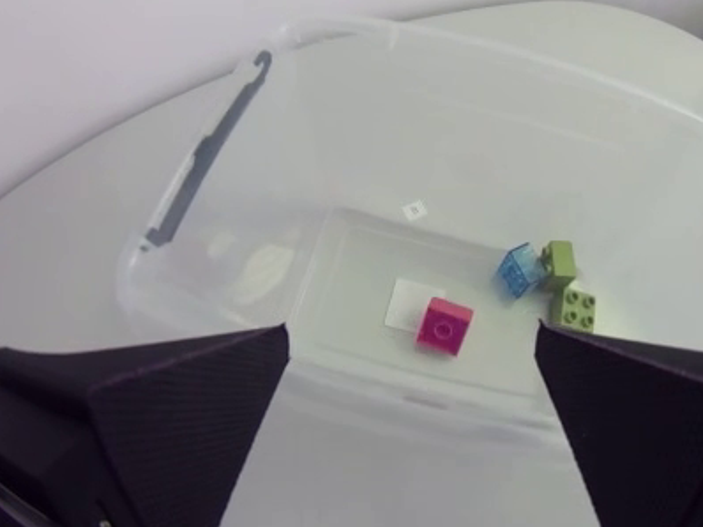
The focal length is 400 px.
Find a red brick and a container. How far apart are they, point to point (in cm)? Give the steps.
Red brick: pixel (442, 322), depth ~ 27.8 cm
Container: pixel (445, 52), depth ~ 20.0 cm
Gap across the image ~ 16.1 cm
Depth gap = 27.8 - 20.0 = 7.8 cm
Straight-line distance = sqrt(gap across the image**2 + depth gap**2) = sqrt(16.1**2 + 7.8**2) = 17.9 cm
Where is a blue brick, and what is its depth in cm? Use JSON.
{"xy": [521, 271], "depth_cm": 29.4}
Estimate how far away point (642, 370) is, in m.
0.06
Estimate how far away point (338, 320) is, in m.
0.30
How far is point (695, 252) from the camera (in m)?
0.20
